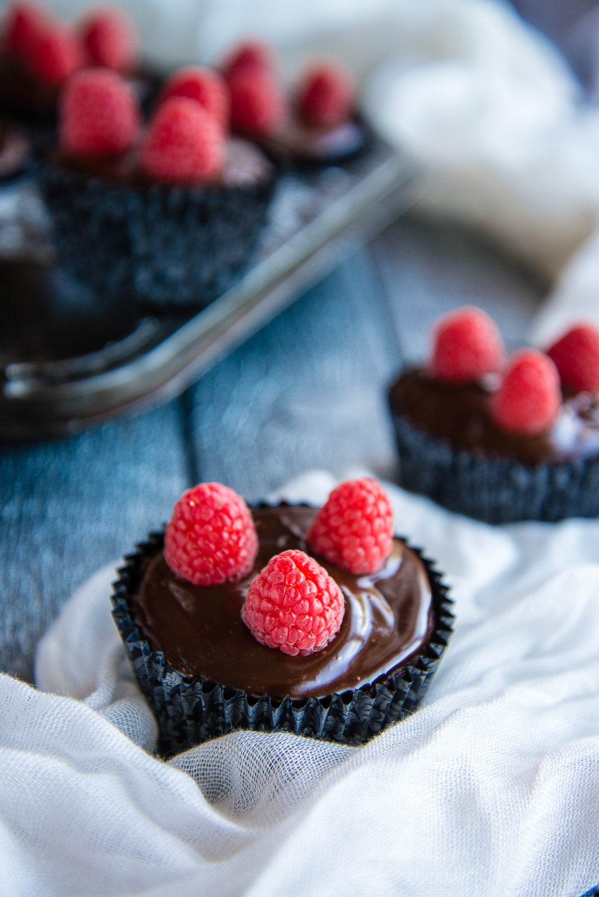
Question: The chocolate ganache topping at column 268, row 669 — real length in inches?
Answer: 2.4 inches.

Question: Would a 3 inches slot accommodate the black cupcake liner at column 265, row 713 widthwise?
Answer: Yes.

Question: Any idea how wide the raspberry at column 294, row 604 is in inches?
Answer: 0.8 inches.

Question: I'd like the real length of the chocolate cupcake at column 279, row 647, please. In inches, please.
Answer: 2.7 inches.

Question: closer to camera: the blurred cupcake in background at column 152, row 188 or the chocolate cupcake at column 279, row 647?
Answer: The chocolate cupcake.

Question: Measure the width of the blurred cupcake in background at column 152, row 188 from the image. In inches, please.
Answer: 3.0 inches.

